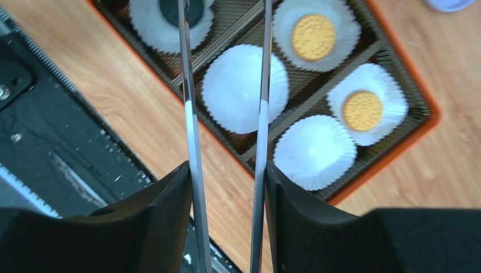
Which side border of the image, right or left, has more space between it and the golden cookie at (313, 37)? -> left
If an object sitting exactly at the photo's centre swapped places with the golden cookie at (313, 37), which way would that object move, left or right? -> right
